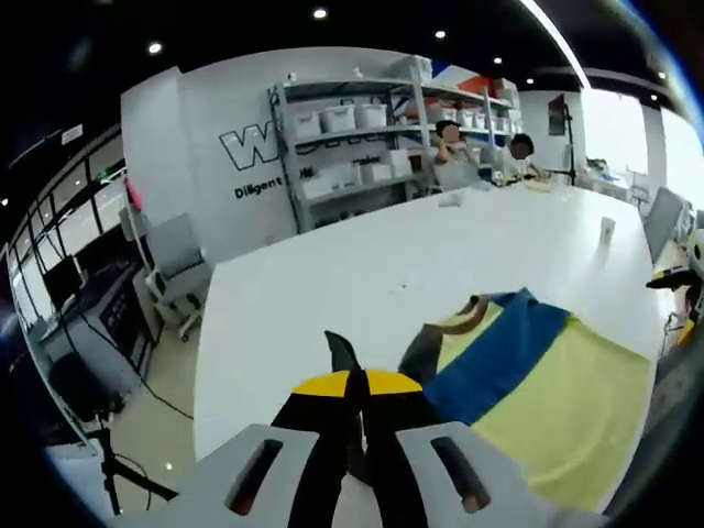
Quick sanity check: the point at (254, 239) more than 4.2 ft out from the camera? Yes or no?
Answer: Yes
Depth of the point at (374, 146) minus depth of the point at (413, 202), in feet? Tell me briefly.
Answer: About 5.3 ft.
What's the camera's distance to the point at (230, 185), in feet? Tell me briefly.
Answer: The point at (230, 185) sits about 6.9 ft away.
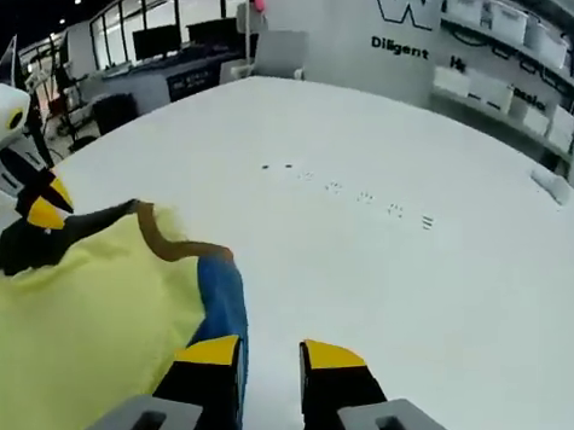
Quick sanity check: the point at (445, 330) more than 0.4 ft out from the camera? Yes or no?
Answer: Yes
Depth of the point at (331, 192) minus depth of the point at (152, 318), in feet? Tell me briefly.
Answer: About 0.5 ft.
What's the camera's distance to the point at (361, 189), in feet? Tell me briefly.
Answer: The point at (361, 189) sits about 1.1 ft away.
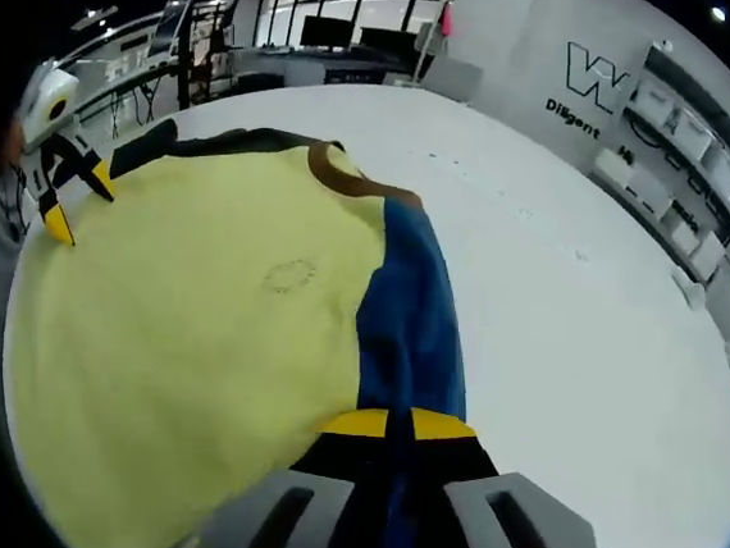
Quick sanity check: the point at (343, 83) more than 9 ft out from the camera? Yes or no?
Answer: No
What's the camera's distance to the point at (264, 243), in feet? Tell me briefly.
Answer: The point at (264, 243) sits about 0.6 ft away.
